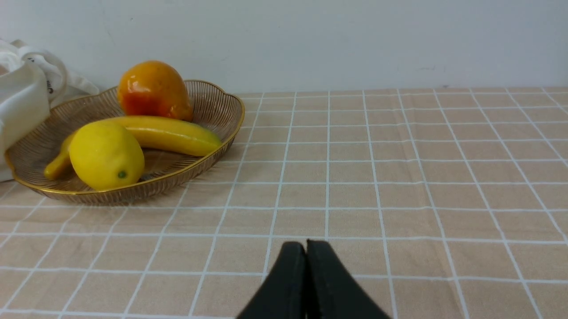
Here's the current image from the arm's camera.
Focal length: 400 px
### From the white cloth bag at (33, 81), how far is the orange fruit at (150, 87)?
I'd say 122 mm.

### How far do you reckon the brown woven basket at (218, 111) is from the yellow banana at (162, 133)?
It comes to 105 mm.

